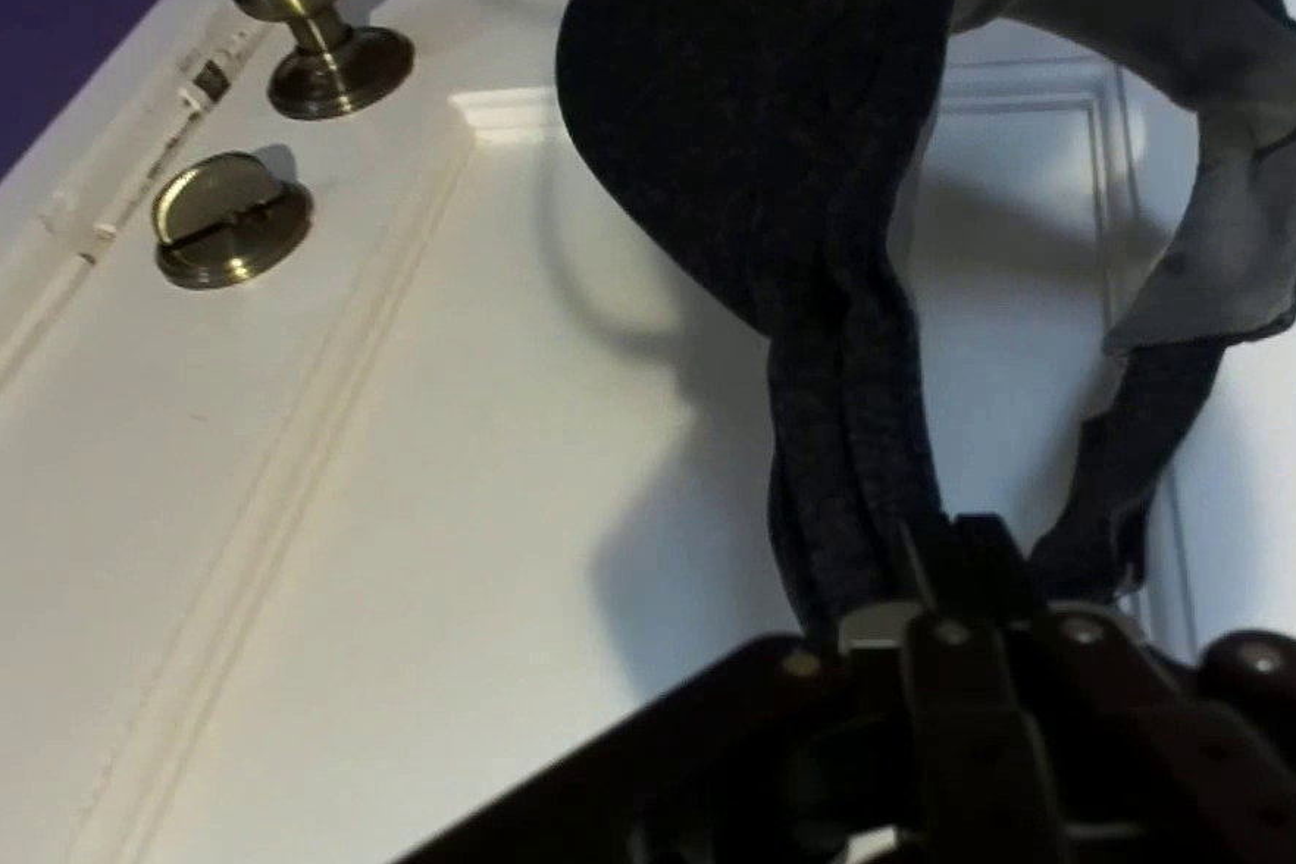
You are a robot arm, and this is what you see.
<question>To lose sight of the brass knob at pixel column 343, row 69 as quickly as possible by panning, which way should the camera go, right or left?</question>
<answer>Right</answer>
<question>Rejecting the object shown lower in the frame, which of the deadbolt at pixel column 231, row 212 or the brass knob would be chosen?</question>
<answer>The brass knob</answer>
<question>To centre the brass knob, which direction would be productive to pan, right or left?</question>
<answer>Left</answer>
